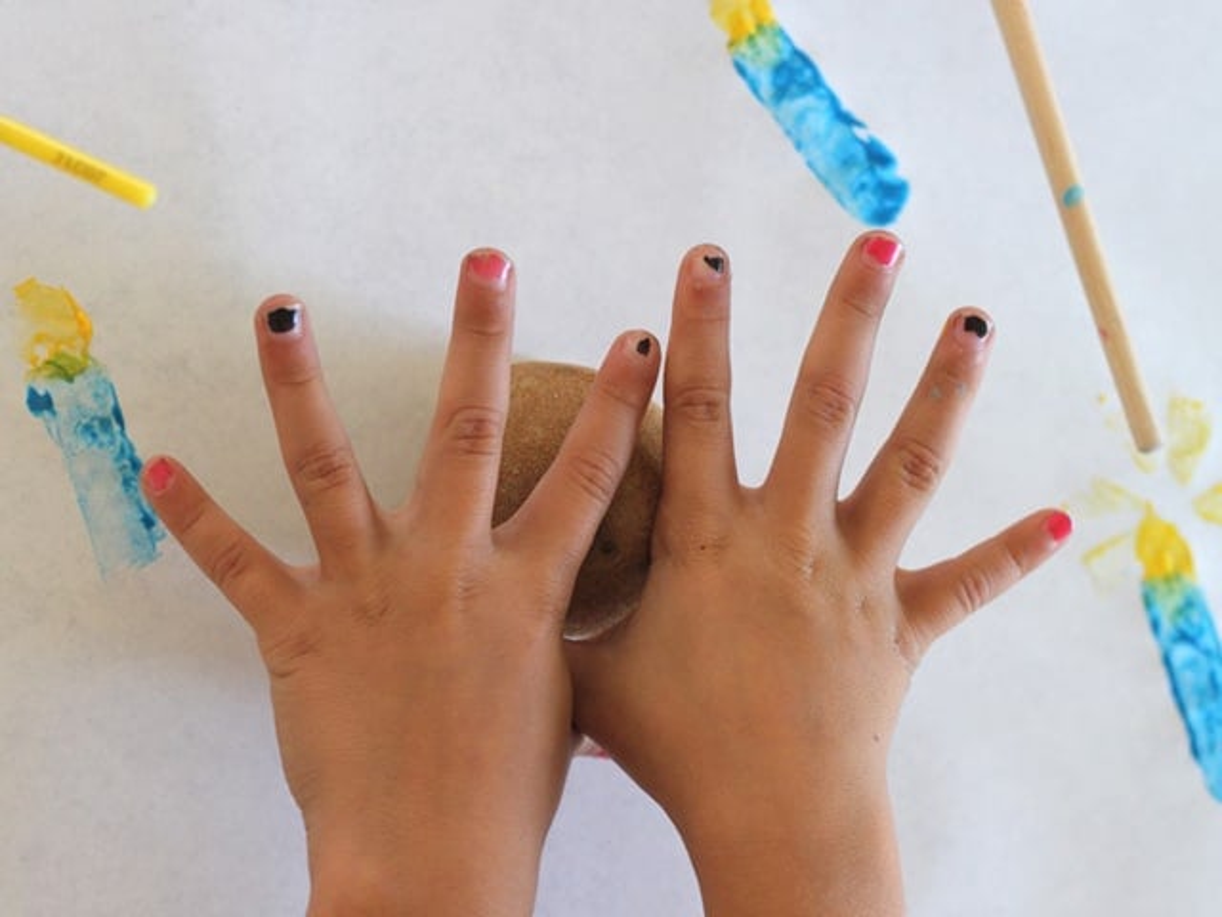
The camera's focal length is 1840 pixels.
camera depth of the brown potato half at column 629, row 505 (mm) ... 412
